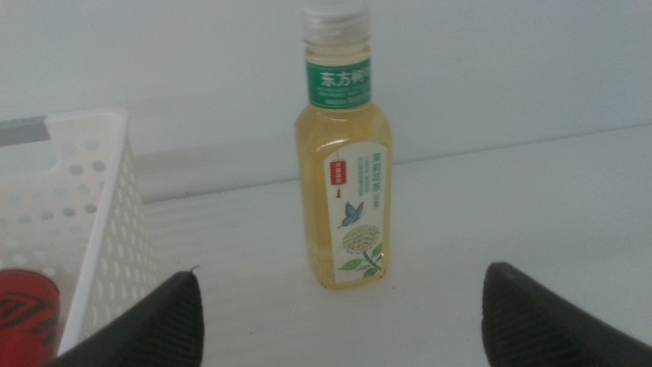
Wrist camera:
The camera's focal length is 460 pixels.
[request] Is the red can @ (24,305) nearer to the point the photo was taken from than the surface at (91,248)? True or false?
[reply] false
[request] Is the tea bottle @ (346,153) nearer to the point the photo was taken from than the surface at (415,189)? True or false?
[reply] true
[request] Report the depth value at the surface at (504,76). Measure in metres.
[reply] 0.49
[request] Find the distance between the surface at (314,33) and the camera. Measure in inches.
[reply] 10
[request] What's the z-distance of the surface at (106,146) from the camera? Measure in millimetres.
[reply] 310
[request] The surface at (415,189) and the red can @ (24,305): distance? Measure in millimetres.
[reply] 353
